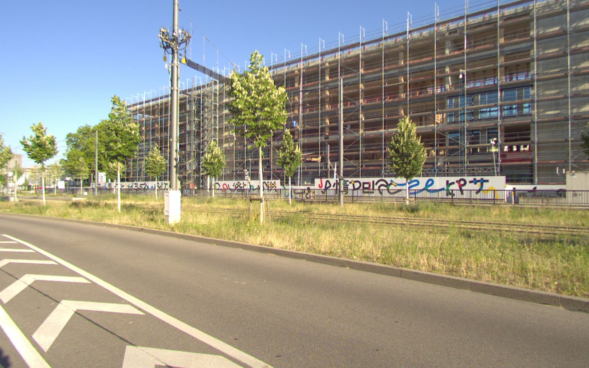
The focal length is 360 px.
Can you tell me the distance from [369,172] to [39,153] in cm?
3619

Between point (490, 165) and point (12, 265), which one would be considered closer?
point (12, 265)

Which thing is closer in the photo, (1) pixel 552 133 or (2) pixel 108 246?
(2) pixel 108 246

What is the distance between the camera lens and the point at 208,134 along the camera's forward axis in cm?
6757

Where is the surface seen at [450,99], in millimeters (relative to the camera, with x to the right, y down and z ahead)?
(18446, -9761, 44256)

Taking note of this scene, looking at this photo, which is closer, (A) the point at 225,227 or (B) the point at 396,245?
(B) the point at 396,245

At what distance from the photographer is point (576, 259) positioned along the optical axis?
22.8ft

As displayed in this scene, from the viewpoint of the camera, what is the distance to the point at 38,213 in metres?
21.4

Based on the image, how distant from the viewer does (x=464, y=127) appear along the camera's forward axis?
40291mm

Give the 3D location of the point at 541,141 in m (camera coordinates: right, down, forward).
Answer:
(23.73, -3.98, 36.31)

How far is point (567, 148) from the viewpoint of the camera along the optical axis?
3663 centimetres

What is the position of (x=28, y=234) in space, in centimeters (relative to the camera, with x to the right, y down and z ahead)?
(-892, 165, 1171)

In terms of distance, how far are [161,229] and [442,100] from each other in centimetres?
4053

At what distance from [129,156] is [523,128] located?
4146 centimetres

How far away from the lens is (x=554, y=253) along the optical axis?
779 cm

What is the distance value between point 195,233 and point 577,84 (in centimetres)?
4088

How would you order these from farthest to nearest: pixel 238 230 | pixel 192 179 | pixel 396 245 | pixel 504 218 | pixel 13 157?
pixel 192 179 → pixel 13 157 → pixel 504 218 → pixel 238 230 → pixel 396 245

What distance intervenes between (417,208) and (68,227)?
18892 millimetres

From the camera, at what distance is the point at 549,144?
37.4 m

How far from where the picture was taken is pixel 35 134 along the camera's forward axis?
23597 millimetres

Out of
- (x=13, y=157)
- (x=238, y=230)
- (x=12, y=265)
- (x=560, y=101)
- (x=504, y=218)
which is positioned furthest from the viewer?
(x=560, y=101)

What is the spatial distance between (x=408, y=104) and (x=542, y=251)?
4057 centimetres

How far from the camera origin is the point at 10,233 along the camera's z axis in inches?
471
